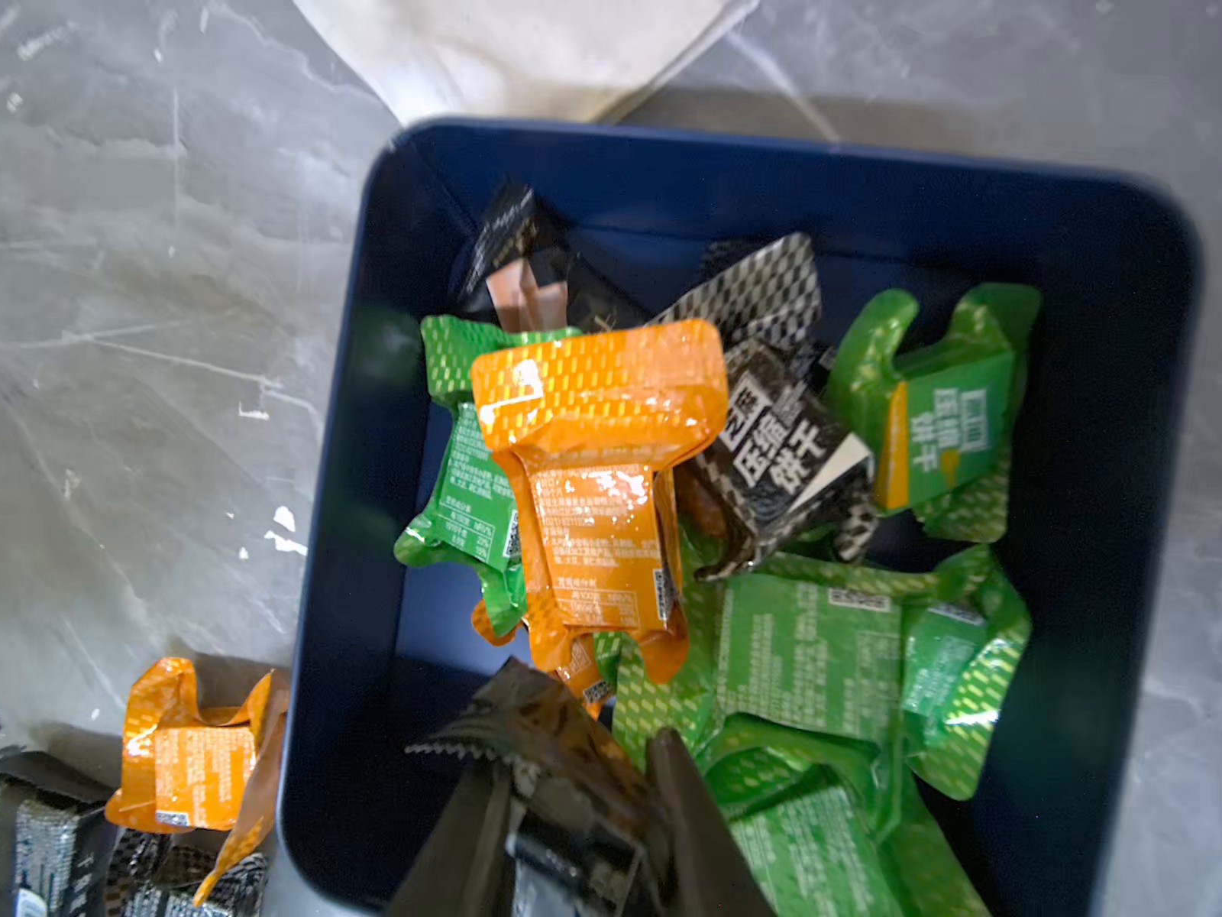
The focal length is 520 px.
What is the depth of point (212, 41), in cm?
20.3
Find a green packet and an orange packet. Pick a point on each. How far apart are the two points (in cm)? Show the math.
Green packet: pixel (932, 403), depth: about 12.8 cm
Orange packet: pixel (601, 409), depth: about 12.5 cm
Difference in the image plane: about 8.2 cm
Depth difference = 12.8 - 12.5 = 0.3 cm
Total distance = sqrt(difference in the image plane^2 + depth difference^2) = sqrt(8.2^2 + 0.3^2) = 8.2 cm
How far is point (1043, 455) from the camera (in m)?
0.14
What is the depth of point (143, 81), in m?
0.21
